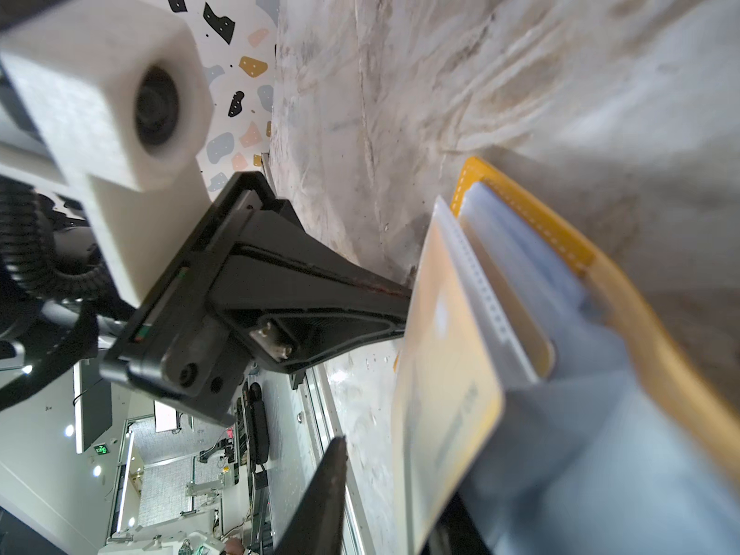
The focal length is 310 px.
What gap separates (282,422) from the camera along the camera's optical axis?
0.466m

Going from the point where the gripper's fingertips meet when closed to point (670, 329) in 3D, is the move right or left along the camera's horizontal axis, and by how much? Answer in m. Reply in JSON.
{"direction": "right", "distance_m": 0.057}

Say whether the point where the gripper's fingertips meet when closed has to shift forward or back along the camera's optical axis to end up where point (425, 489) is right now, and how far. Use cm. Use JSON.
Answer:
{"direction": "back", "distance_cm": 2.1}

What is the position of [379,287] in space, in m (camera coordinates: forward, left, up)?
(0.123, -0.004, -0.004)

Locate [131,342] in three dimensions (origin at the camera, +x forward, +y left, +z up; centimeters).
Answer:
(10.8, 8.0, -2.1)

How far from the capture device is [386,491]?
6.97 inches

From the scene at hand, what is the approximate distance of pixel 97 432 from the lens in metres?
0.781

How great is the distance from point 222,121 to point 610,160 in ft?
1.959

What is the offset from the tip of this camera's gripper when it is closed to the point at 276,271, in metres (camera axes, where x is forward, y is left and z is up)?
(0.027, 0.038, 0.052)

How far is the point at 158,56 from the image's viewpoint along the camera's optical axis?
0.074 meters

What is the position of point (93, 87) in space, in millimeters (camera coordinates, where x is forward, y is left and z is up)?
(64, 55, 36)

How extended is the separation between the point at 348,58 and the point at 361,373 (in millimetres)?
193

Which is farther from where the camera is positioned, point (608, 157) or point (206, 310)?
point (206, 310)

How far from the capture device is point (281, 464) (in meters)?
0.490

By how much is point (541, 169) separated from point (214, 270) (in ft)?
0.379

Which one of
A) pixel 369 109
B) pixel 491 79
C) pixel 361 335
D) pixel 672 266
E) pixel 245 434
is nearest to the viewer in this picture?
pixel 672 266

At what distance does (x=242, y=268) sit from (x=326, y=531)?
8.8 centimetres

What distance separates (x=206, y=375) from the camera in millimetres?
117

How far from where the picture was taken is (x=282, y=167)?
42.0cm

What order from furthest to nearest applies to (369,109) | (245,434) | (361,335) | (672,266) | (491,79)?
1. (245,434)
2. (369,109)
3. (361,335)
4. (491,79)
5. (672,266)

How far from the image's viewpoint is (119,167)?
7.6 cm

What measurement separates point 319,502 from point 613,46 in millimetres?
115

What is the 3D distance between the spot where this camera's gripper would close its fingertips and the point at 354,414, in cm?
13.0

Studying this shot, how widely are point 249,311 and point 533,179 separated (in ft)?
0.351

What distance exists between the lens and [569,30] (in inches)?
2.99
